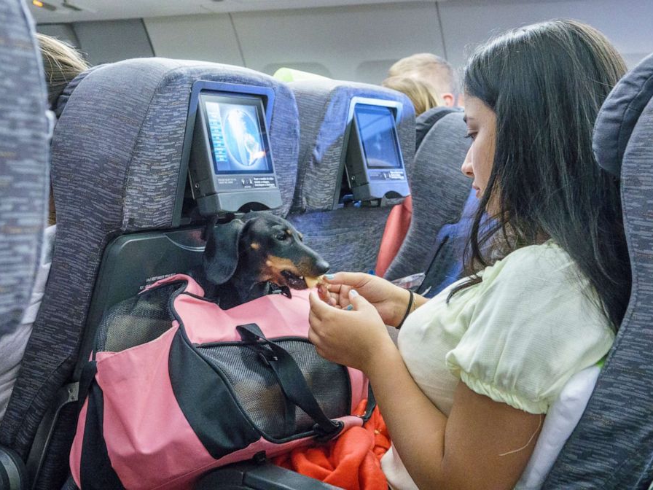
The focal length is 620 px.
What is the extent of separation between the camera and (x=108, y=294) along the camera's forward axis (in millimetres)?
1365

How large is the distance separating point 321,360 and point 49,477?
734 mm

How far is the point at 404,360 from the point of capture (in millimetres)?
1116

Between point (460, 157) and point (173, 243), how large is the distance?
53.1 inches

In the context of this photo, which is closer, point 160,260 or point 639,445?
point 639,445

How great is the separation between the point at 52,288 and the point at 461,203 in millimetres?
1535

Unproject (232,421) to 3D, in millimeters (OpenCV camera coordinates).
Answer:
(-172, 324, 1128)

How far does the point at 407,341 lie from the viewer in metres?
1.12

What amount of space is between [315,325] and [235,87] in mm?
649

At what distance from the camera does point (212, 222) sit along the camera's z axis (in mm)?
1526

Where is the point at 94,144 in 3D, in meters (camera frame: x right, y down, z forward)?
(-0.50, -0.21, 1.31)

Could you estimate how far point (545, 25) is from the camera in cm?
104

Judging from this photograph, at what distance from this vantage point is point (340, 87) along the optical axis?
2086 mm

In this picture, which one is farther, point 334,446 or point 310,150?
point 310,150

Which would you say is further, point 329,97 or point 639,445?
point 329,97

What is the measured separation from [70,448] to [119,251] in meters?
0.54

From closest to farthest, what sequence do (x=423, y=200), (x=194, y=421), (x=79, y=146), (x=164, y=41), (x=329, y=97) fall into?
(x=194, y=421) → (x=79, y=146) → (x=329, y=97) → (x=423, y=200) → (x=164, y=41)

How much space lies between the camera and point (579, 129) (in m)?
0.99

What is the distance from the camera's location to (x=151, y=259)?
1.42m

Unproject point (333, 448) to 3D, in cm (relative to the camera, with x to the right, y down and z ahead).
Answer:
(1, 43, 130)

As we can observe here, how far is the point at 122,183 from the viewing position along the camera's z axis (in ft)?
4.27

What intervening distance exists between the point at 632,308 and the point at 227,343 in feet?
2.40

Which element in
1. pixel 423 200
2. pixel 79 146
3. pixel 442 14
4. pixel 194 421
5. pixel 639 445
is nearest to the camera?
pixel 639 445
